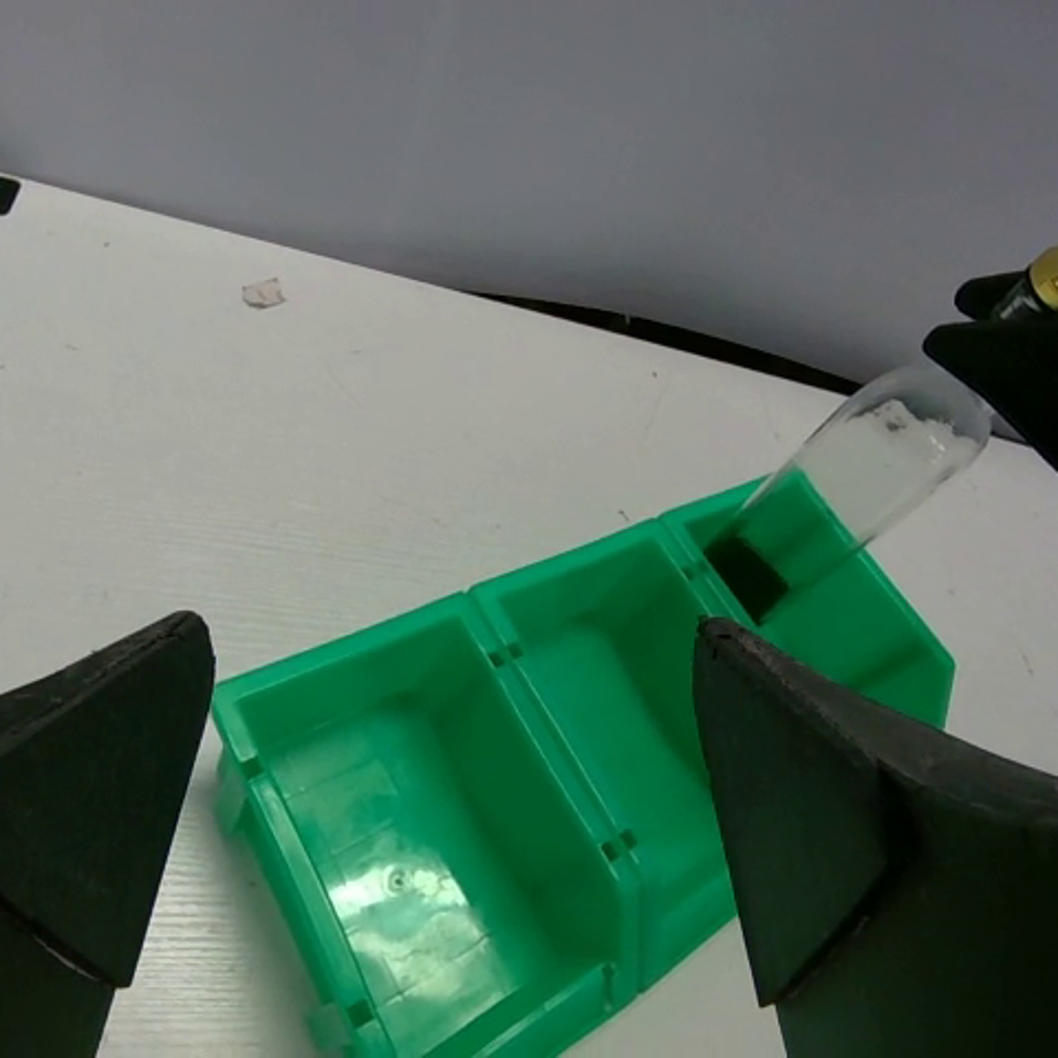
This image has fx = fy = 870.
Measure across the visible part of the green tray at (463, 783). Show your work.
Physical size ≈ 17.9 cm
Edge pixels: (463, 595), (620, 1005)
Apparent size = √((620 − 463)² + (1005 − 595)²) = 439 px
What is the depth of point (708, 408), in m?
0.637
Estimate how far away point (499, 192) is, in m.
0.589
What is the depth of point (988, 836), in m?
0.063
